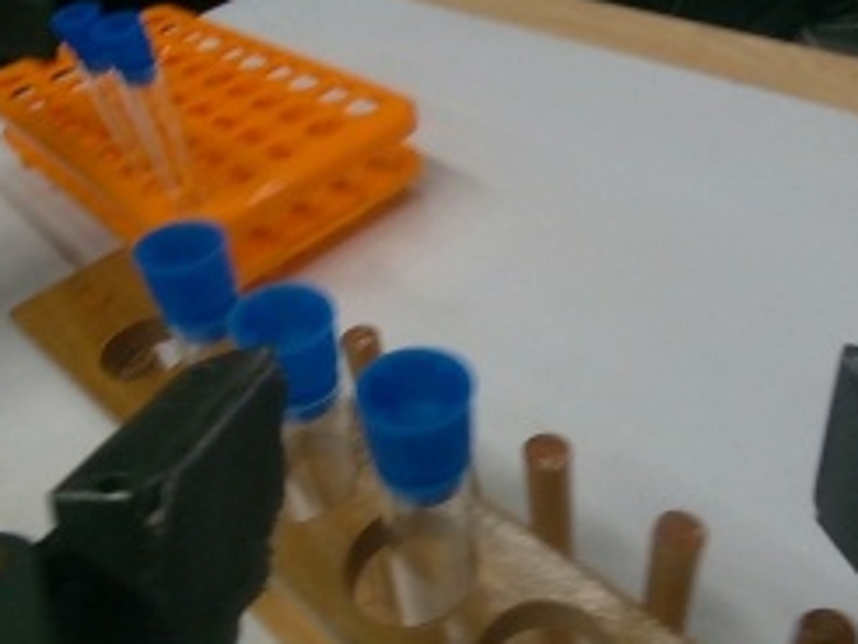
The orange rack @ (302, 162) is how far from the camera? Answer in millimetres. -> The camera is 307mm from the orange rack @ (302, 162).
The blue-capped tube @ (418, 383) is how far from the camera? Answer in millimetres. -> The camera is 106mm from the blue-capped tube @ (418, 383).
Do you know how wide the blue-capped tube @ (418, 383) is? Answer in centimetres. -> 1.3cm
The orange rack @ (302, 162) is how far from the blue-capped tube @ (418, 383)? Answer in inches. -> I'd say 8.9in.
